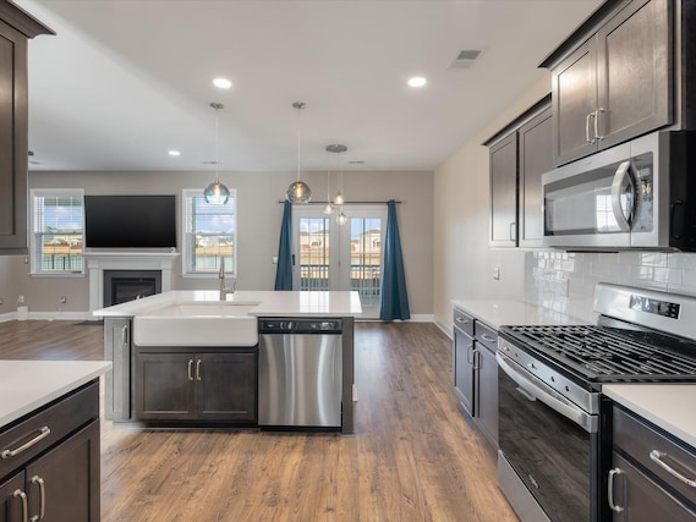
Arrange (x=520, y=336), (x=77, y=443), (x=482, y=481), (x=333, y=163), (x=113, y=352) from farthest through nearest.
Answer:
(x=333, y=163)
(x=113, y=352)
(x=482, y=481)
(x=520, y=336)
(x=77, y=443)

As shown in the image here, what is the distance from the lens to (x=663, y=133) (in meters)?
1.40

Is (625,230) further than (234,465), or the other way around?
(234,465)

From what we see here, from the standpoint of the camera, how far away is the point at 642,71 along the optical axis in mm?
1535

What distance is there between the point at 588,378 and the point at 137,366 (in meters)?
2.78

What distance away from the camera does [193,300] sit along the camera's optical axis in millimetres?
3477

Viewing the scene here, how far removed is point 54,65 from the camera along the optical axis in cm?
307

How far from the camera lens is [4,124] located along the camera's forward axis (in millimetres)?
1384

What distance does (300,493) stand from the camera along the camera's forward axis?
2182 millimetres

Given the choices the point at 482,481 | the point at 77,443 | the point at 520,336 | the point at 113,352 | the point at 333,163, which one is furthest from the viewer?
the point at 333,163

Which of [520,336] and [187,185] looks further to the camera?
[187,185]

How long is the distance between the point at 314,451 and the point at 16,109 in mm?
2428

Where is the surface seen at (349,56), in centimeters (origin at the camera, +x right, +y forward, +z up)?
(1, 288, 151)

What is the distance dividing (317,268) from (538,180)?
16.5ft

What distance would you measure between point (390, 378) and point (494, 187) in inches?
85.4

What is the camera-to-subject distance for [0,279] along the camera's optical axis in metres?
6.99

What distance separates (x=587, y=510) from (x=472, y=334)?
1.45 m

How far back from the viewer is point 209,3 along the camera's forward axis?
226 cm

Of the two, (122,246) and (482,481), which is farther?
(122,246)

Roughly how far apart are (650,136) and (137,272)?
743cm

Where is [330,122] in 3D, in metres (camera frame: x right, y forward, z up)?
(-0.20, 4.38, 1.55)

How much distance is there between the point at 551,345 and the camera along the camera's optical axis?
1.77 m

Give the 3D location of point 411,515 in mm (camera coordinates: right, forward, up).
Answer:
(324, 2015, -1305)
